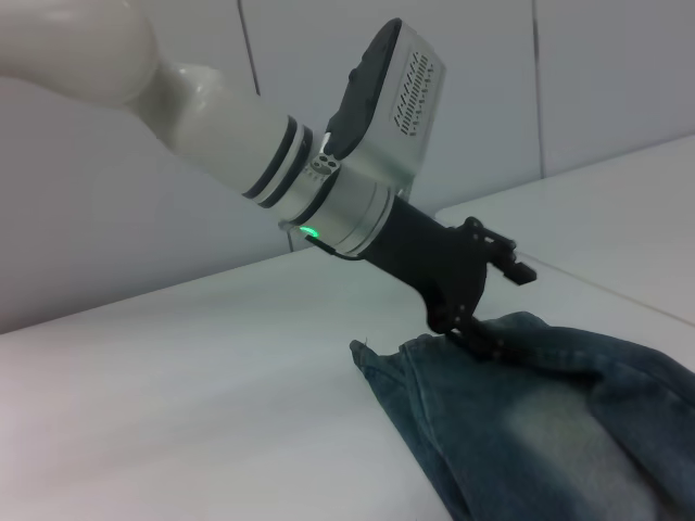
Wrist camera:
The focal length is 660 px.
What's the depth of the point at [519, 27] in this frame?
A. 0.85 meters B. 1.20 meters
A
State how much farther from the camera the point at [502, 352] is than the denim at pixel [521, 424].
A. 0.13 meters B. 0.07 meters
B
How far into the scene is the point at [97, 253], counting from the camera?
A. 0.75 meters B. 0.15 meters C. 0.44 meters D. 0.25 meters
A
